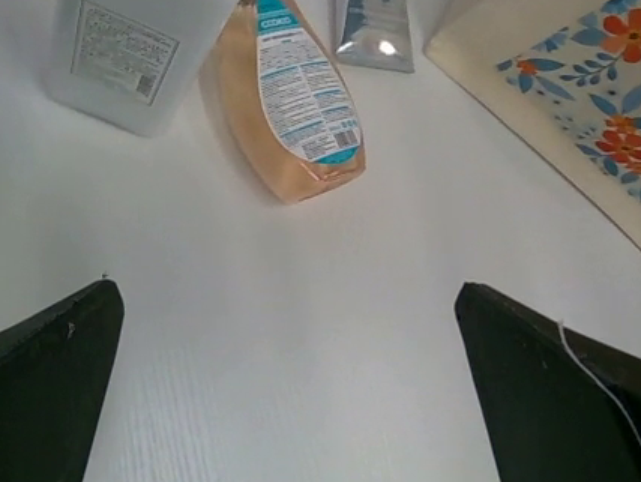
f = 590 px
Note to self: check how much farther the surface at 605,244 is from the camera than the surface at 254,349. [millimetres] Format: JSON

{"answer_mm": 181}

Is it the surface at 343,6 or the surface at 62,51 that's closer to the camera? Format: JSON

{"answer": "surface at 62,51"}

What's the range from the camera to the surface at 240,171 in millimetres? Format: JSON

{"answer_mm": 397}

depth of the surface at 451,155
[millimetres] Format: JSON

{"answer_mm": 490}

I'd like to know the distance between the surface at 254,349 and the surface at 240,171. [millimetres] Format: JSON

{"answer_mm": 119}

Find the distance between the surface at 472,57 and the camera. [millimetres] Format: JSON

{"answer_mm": 499}

